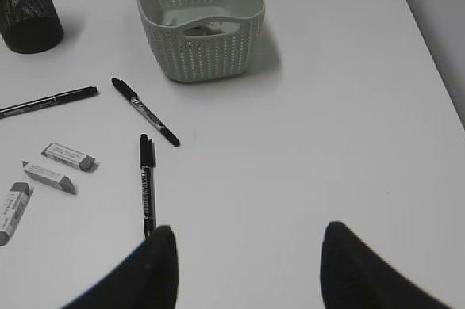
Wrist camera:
Is the basket seen at (203, 38) sitting left or right of the eraser seen at (55, 151) in the photo? right
Should the gripper move up or down in the image if it needs to get away from the basket seen at (203, 38)? down
Which is it in the photo: is the eraser seen at (55, 151) up or down from the basket seen at (203, 38)? down
If the gripper moves 0.62 m straight forward, do its fingertips overshoot the position level with the eraser seen at (55, 151)? yes
